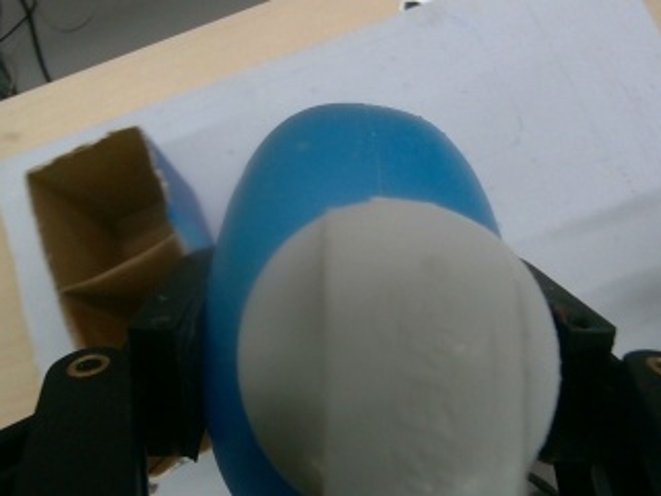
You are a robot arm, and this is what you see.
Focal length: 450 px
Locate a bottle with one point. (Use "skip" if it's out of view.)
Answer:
(352, 164)
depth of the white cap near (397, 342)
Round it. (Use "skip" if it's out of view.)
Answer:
Approx. 6 centimeters.
